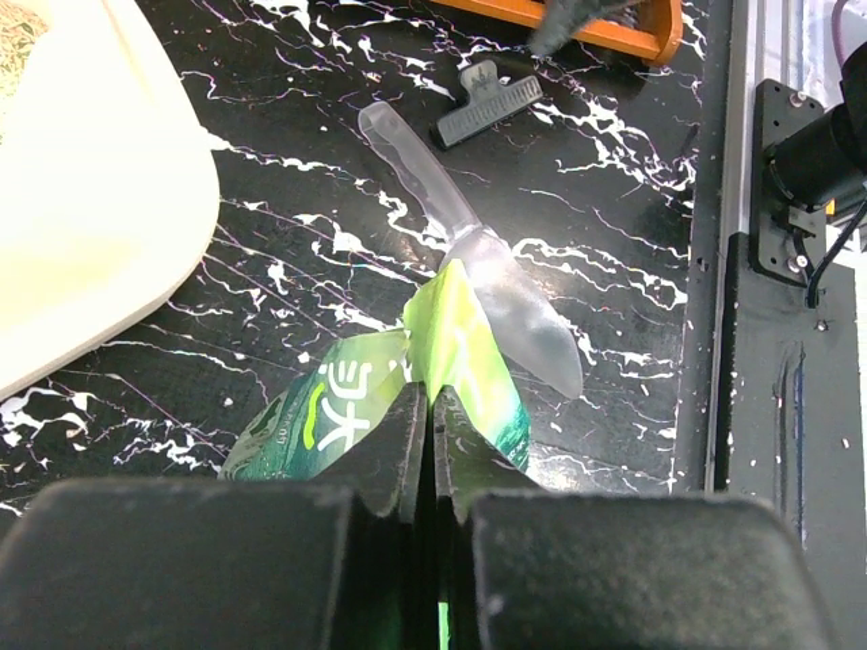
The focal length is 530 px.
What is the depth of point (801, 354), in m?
0.411
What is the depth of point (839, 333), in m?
0.425
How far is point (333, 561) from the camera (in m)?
0.033
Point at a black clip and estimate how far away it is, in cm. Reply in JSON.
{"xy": [492, 102], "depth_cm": 39.2}
